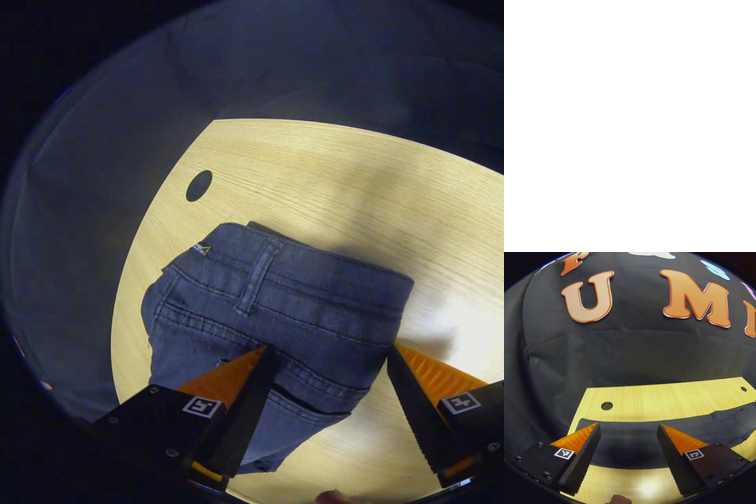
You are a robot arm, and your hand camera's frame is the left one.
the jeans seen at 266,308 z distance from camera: 167 mm
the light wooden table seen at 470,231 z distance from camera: 113 mm
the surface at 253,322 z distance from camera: 168 mm
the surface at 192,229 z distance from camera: 305 mm
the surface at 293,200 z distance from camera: 220 mm
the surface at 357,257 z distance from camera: 166 mm
